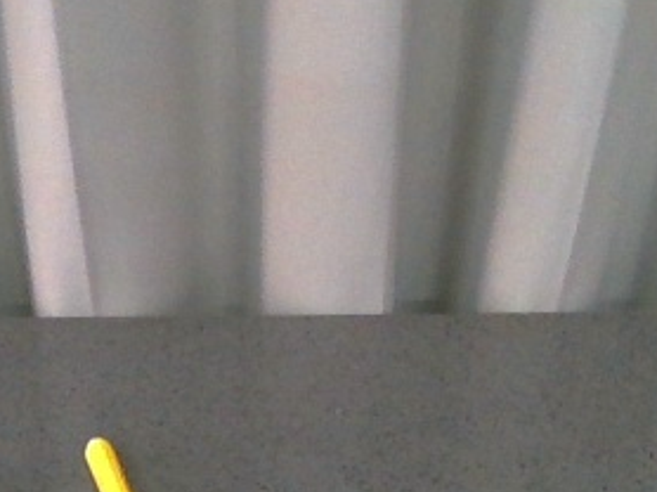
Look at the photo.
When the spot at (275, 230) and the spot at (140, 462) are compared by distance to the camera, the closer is the spot at (140, 462).
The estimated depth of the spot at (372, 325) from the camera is 652mm.
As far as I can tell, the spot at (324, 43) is 576mm from the camera.
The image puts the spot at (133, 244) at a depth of 642mm.
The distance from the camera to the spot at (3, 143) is 615mm.
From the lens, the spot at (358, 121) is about 601mm away.
